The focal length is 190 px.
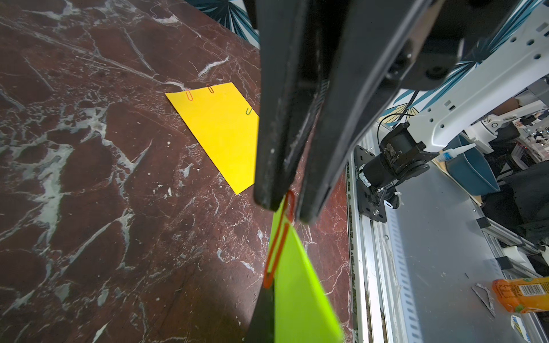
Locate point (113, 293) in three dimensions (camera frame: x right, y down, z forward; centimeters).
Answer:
(-16.0, 11.5, 19.1)

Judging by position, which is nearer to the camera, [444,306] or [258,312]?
[258,312]

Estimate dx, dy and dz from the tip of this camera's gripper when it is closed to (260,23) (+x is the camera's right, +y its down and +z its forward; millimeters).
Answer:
(-4, -88, -42)

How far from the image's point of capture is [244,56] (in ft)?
1.716

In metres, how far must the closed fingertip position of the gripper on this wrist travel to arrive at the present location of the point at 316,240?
0.251

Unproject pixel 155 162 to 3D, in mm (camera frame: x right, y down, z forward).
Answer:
(-169, -10, 274)

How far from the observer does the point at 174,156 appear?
29.1cm

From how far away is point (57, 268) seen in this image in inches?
7.21

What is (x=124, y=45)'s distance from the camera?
1.163 feet

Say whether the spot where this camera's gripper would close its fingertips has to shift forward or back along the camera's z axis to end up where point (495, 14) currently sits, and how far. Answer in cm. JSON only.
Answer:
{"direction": "back", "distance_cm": 2.9}

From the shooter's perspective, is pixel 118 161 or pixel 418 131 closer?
pixel 118 161

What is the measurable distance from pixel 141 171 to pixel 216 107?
17.9 cm

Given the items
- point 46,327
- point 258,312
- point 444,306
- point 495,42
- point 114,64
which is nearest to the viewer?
point 258,312

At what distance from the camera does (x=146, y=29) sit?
0.403m

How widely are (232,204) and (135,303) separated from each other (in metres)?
0.148

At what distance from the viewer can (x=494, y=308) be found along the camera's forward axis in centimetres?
43.5

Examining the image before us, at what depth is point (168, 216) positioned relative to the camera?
247 mm

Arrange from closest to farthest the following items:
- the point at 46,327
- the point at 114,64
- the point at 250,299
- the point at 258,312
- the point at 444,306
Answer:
the point at 258,312
the point at 46,327
the point at 250,299
the point at 114,64
the point at 444,306

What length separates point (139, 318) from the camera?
0.190 meters

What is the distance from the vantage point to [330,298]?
288 mm

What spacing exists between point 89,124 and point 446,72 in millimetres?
370

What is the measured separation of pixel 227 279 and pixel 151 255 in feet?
0.302

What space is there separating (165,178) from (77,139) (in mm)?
113

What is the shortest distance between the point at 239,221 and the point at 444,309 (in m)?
0.430

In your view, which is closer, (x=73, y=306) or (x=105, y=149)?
(x=73, y=306)

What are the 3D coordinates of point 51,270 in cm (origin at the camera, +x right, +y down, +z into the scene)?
(-20.9, 8.8, 18.0)

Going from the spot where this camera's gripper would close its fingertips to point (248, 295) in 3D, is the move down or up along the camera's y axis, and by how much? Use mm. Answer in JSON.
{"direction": "down", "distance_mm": 97}
